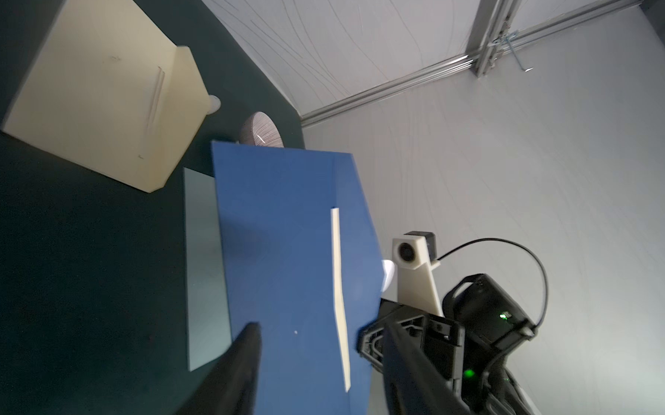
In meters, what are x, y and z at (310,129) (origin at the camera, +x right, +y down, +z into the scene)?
(-0.078, -0.262, 0.874)

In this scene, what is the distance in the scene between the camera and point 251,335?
87 millimetres

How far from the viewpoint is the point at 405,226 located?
2.423 feet

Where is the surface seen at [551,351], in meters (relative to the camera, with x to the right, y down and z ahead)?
(0.500, 0.307, 0.606)

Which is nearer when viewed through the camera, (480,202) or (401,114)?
(480,202)

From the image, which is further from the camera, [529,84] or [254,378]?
[529,84]

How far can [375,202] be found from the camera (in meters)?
0.773

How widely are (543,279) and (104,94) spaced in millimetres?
872

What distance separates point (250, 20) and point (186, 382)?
1.905 ft

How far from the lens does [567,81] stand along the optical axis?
66.9cm

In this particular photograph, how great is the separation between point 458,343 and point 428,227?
506 millimetres

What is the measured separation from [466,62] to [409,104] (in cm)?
18.2

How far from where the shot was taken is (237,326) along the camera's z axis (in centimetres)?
12.4

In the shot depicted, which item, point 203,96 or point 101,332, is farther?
point 203,96

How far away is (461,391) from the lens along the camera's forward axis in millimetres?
293

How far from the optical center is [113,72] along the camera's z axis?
0.800ft

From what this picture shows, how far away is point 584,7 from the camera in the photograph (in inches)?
25.05

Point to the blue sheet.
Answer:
[291, 250]
